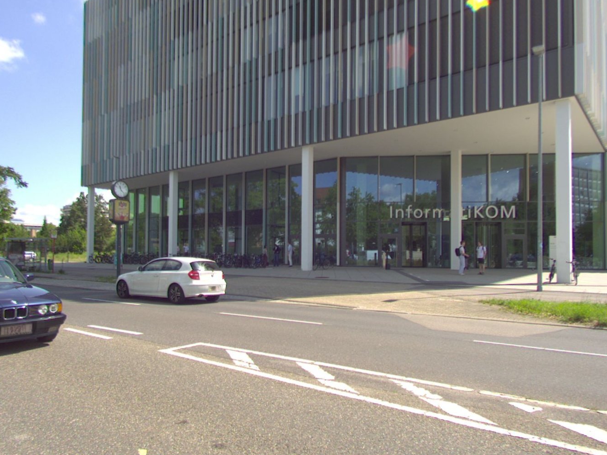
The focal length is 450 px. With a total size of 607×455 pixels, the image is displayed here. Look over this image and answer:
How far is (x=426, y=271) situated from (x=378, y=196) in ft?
21.5

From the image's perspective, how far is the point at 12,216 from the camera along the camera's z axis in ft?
202

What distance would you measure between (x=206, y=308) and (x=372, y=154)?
22.4 m

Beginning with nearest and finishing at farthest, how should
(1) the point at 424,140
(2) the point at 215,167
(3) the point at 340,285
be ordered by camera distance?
1. (3) the point at 340,285
2. (1) the point at 424,140
3. (2) the point at 215,167

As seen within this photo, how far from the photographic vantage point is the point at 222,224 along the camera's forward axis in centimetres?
4023

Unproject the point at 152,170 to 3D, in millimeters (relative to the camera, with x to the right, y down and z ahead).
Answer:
(-13520, -4909, 39723)

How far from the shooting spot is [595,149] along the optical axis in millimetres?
31901

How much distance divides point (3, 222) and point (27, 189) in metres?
5.93

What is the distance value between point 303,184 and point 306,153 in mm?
1978

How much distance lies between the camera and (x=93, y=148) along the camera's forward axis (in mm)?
46071

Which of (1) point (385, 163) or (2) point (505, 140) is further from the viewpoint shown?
(1) point (385, 163)

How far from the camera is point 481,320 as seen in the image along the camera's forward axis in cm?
1089

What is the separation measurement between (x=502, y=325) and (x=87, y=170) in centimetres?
4621

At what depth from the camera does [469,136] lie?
2797 centimetres

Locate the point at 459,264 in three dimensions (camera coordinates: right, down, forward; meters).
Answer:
(8.69, 2.03, 26.21)

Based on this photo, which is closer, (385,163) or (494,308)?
(494,308)

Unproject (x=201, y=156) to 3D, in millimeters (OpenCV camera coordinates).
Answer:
(-8061, -5470, 35486)

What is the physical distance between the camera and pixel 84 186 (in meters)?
46.9

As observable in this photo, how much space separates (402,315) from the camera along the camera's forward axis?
11710 mm

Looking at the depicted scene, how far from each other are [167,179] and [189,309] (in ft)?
106

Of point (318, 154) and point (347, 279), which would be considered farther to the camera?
point (318, 154)

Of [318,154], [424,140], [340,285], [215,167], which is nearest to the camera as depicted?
[340,285]

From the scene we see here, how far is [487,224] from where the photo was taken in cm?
3272
